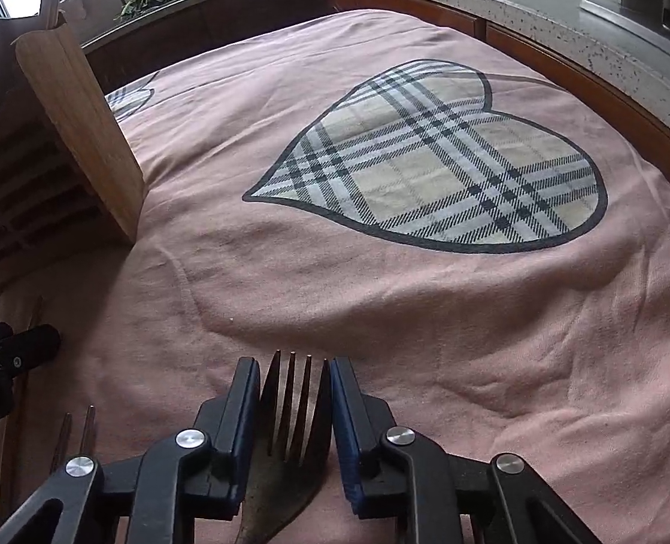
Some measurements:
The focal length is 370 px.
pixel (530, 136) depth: 0.187 m
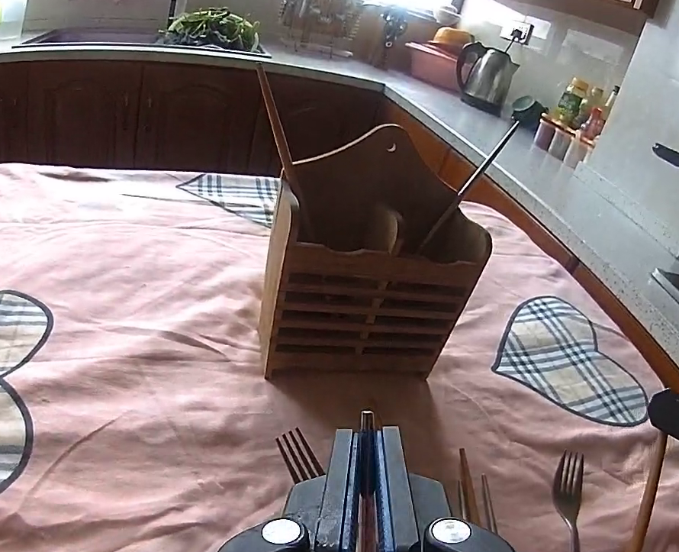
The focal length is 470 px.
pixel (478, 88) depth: 1.476 m
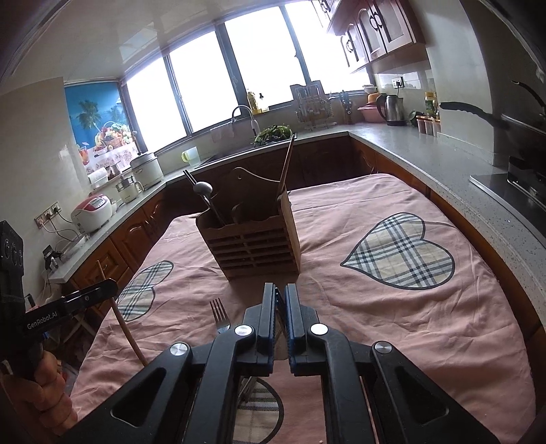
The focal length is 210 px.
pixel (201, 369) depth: 0.062 m
